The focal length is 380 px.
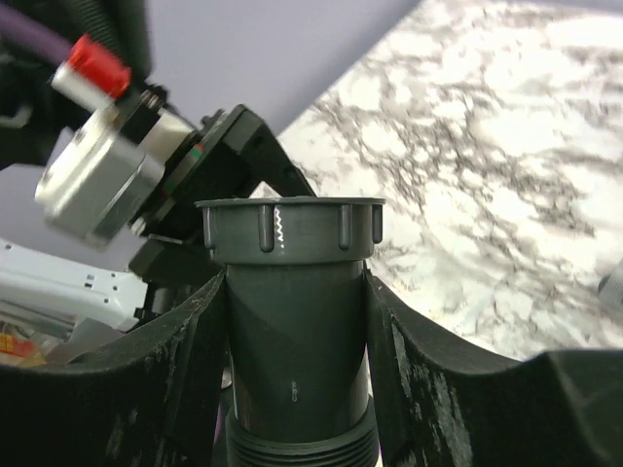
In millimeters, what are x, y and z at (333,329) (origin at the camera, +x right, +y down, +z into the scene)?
(6, 29, 117)

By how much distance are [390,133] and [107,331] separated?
61.6 cm

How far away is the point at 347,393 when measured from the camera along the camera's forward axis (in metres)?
0.120

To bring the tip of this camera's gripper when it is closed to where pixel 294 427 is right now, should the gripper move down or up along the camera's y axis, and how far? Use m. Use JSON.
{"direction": "down", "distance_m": 0.038}

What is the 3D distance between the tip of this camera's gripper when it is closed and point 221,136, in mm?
91

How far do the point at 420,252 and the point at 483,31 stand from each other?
1.460 ft

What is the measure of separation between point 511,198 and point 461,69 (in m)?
0.281

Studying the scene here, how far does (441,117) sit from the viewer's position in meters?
0.615

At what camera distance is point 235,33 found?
25.76 inches

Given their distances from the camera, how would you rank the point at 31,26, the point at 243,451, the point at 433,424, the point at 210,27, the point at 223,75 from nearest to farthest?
1. the point at 433,424
2. the point at 243,451
3. the point at 31,26
4. the point at 210,27
5. the point at 223,75

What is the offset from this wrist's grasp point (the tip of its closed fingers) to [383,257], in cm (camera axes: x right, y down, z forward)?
(10.2, 1.1, 38.6)

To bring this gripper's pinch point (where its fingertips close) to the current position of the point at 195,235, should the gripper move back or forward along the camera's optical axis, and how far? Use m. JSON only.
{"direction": "forward", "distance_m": 0.071}

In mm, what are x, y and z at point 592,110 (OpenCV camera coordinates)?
(375, -169, 509)

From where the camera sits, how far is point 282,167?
0.709 feet

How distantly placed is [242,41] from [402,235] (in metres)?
0.444

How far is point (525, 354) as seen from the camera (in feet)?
1.325

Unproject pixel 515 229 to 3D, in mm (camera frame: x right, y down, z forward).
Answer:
(252, -8, 474)

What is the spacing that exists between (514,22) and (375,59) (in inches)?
9.81

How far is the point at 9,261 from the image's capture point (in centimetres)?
40.3

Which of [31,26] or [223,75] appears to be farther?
[223,75]

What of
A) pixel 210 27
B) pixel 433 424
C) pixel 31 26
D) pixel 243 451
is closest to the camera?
pixel 433 424

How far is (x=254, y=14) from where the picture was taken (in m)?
0.657

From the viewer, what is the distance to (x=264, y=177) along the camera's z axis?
8.30 inches

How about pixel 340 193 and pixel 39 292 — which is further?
pixel 340 193

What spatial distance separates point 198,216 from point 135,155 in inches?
3.02

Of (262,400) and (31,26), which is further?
(31,26)

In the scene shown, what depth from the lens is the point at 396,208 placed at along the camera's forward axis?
1.856 ft
